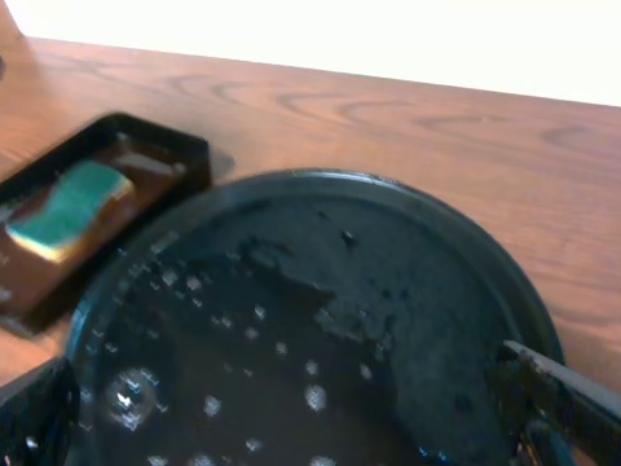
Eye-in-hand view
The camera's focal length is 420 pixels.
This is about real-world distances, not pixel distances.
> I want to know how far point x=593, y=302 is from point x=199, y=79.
The distance is about 57.1 cm.
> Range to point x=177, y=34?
Approximately 68.5 cm.
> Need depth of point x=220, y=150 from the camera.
Estimated at 50.5 cm.
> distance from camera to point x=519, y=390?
Approximately 8.2 cm.
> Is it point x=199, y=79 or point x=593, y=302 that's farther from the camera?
It would be point x=199, y=79.
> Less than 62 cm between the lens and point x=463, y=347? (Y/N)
Y
